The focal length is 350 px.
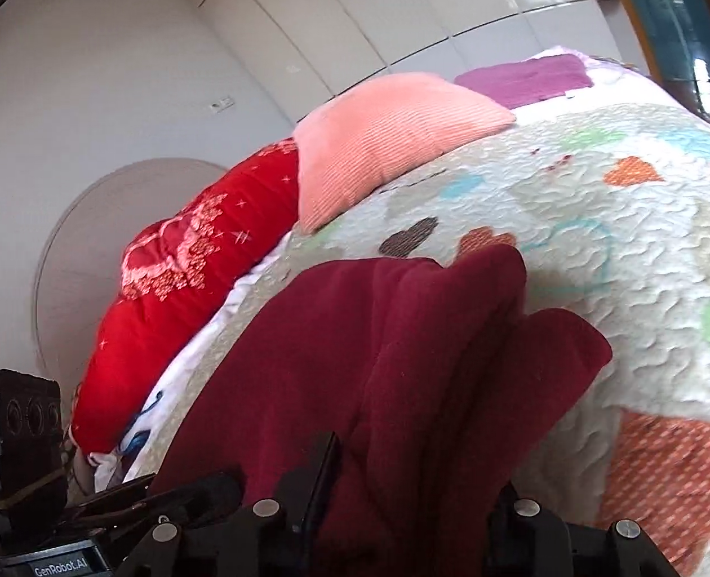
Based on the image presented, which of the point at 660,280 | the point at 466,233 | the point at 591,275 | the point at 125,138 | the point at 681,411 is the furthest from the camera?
the point at 125,138

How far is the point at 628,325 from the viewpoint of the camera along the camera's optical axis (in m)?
0.154

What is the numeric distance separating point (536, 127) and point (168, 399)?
756 mm

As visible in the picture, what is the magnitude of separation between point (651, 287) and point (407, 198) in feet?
1.170

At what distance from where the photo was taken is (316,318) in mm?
208

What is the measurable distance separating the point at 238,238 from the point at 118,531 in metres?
0.643

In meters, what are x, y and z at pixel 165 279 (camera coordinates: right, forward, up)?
(-0.370, 0.612, 0.032)

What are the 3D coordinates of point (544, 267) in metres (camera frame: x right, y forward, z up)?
(0.139, 0.232, 0.021)

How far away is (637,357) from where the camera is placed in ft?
0.447

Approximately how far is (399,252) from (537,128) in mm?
308

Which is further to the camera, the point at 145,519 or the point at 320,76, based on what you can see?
the point at 320,76

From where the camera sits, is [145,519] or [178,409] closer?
[145,519]

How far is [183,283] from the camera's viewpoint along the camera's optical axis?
2.038ft

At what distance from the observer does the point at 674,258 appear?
157 mm

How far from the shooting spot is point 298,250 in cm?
60.3

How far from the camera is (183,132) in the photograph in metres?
1.674

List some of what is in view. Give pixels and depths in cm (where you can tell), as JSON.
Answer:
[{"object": "bedspread", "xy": [667, 292], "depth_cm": 14.7}, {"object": "white wall", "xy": [104, 94]}]

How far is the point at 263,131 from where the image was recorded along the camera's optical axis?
2.112 m
